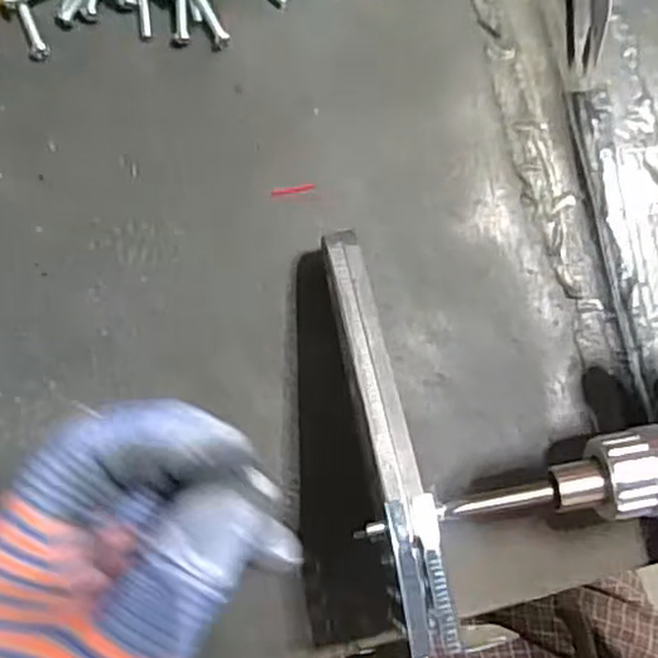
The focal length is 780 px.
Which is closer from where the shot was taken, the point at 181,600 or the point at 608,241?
the point at 181,600

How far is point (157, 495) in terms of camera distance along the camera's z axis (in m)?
0.20

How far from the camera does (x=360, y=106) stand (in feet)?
0.94

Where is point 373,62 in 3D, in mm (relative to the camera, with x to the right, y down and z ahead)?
(16, -90, 287)

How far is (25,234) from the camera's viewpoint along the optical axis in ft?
0.91

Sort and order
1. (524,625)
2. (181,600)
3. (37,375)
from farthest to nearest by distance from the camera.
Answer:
1. (524,625)
2. (37,375)
3. (181,600)

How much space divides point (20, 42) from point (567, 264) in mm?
204

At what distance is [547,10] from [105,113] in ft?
0.52

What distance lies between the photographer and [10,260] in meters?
0.28

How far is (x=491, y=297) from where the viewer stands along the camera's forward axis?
0.925 feet

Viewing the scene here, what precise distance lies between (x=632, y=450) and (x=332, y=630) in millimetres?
130

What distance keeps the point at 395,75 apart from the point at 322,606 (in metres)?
0.19

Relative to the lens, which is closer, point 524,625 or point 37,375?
point 37,375

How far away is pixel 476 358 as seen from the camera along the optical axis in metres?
0.28

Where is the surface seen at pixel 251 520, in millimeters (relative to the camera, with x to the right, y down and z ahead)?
(-20, 52, 202)

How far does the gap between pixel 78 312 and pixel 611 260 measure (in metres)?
0.19

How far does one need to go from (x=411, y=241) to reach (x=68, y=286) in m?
0.12

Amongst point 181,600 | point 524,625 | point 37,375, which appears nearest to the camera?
point 181,600

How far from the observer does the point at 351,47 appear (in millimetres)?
286

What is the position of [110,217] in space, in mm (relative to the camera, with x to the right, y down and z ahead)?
(-76, -36, 282)

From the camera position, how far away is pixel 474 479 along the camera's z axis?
27.6 cm

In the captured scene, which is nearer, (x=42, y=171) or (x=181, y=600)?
(x=181, y=600)

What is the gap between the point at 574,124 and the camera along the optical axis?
28.6 centimetres
